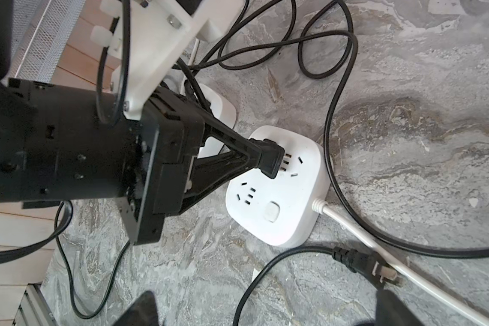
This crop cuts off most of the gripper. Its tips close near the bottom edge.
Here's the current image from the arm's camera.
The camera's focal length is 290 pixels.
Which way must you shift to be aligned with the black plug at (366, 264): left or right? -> right
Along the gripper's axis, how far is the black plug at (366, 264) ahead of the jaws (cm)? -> 8.9
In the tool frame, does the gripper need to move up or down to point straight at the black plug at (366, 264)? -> down
